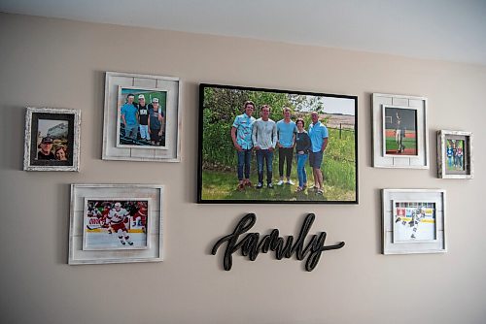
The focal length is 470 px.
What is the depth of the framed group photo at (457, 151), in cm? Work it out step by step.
Edges: (454, 130), (455, 179)
True span ≈ 34.8 cm
Span in pixels = √((455 − 454)² + (179 − 130)²) = 49 px
Distance from the camera = focal length × true span / span in pixels = 470 × 34.8 / 49 = 333.8 cm
